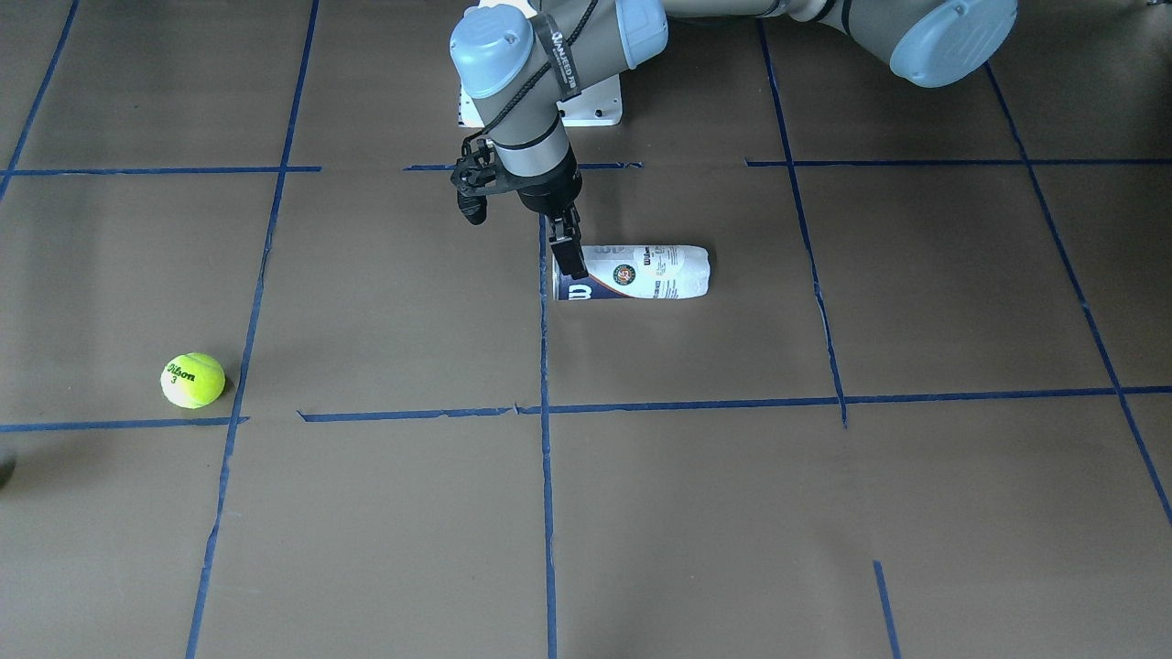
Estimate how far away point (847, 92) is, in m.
1.084
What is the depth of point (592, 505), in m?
0.783
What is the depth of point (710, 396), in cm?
84.9
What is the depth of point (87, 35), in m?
1.065
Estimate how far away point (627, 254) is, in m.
0.859
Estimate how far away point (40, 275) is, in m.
0.879
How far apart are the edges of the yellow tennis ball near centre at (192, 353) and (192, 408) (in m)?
0.070
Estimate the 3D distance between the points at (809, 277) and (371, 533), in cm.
69.3
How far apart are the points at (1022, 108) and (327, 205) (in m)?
1.162
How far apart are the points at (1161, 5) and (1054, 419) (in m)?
0.908
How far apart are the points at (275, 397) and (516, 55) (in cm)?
54.6
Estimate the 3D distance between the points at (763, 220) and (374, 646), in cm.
77.8
